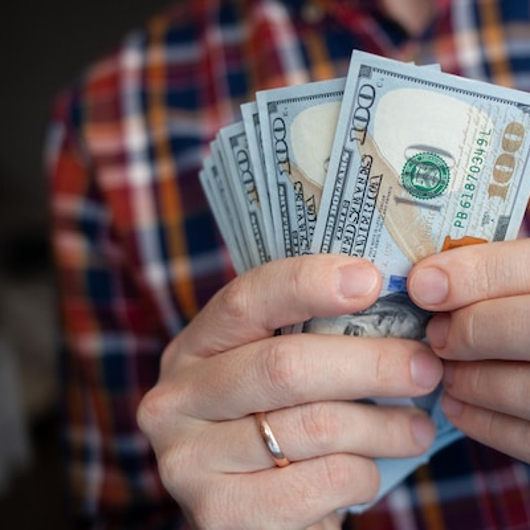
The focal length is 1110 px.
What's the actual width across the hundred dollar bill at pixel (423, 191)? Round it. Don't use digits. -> six centimetres
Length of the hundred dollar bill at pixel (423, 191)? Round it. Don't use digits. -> fourteen centimetres
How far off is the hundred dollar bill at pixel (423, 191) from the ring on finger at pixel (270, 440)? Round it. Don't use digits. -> nine centimetres
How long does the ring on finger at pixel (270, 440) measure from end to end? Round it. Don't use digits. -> two centimetres
